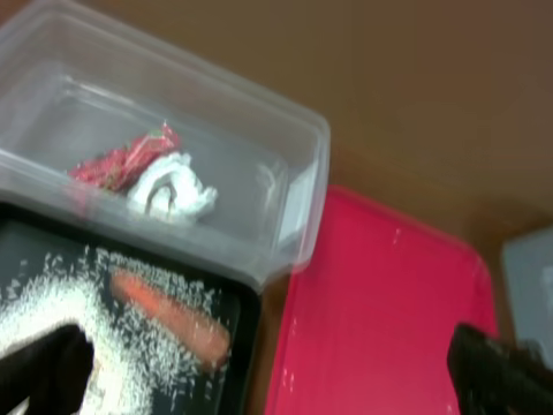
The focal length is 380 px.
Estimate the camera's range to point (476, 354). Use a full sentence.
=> From the lens, point (476, 354) is about 0.082 m away.
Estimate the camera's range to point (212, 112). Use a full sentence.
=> From the lens, point (212, 112) is about 0.437 m away.
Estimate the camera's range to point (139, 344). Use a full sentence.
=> From the lens, point (139, 344) is about 0.336 m away.
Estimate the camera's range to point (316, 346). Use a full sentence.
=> From the lens, point (316, 346) is about 0.402 m away.
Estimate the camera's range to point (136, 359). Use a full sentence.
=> From the lens, point (136, 359) is about 0.329 m away.
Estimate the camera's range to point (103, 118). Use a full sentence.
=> From the lens, point (103, 118) is about 0.426 m away.
